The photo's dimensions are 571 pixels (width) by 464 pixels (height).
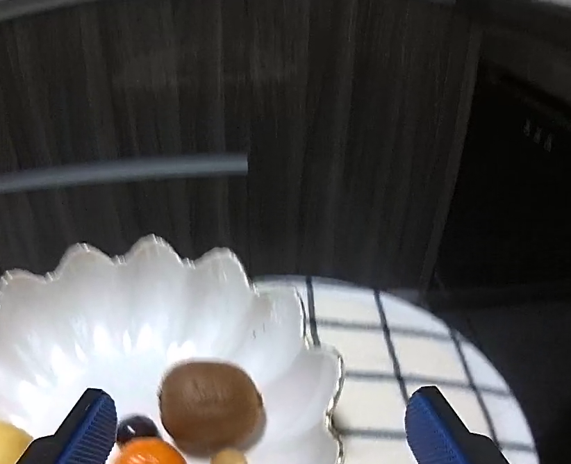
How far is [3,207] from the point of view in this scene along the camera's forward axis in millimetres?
756

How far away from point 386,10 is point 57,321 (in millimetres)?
663

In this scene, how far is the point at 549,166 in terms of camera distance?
20.07 inches

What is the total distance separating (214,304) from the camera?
320mm

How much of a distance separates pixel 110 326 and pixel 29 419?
0.102 m

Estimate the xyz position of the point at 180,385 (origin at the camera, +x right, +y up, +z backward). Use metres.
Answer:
(-0.062, -0.091, -0.238)

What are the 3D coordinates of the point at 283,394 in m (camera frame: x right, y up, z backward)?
(0.000, -0.105, -0.264)

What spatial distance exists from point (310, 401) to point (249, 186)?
1.973ft

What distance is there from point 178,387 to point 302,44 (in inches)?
23.57

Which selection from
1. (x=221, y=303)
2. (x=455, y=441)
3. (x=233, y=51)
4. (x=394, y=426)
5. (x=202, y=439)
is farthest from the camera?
(x=233, y=51)

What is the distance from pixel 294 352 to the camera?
270 millimetres

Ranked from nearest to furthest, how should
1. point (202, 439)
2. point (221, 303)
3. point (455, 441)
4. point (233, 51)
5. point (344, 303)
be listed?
point (455, 441)
point (202, 439)
point (221, 303)
point (344, 303)
point (233, 51)

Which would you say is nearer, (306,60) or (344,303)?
(344,303)

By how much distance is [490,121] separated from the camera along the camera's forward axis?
25.60 inches

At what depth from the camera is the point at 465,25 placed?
2.166ft

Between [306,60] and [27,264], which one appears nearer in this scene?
[306,60]

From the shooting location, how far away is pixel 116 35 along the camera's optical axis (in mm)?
621

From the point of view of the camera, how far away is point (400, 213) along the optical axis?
2.863 feet

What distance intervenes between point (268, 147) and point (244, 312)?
1.661ft

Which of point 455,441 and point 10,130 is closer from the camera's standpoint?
point 455,441

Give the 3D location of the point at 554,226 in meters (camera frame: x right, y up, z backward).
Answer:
(0.370, 0.017, -0.506)

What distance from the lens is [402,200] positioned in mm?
855

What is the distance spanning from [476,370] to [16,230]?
884 mm
